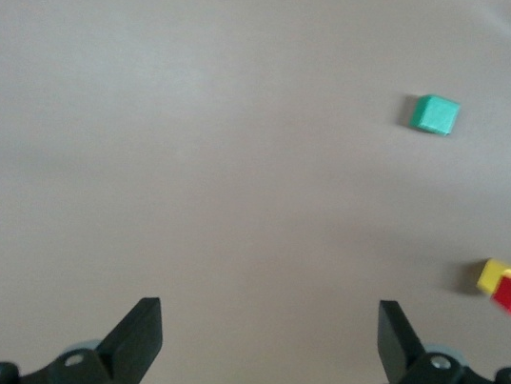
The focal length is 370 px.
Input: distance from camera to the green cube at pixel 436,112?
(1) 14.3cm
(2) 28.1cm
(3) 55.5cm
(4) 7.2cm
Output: (3) 55.5cm
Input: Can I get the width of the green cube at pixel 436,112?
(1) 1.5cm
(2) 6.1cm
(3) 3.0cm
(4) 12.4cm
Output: (2) 6.1cm
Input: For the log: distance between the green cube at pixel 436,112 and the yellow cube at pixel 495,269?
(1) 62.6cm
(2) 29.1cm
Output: (2) 29.1cm
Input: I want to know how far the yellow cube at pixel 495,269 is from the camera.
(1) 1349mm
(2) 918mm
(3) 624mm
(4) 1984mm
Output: (3) 624mm
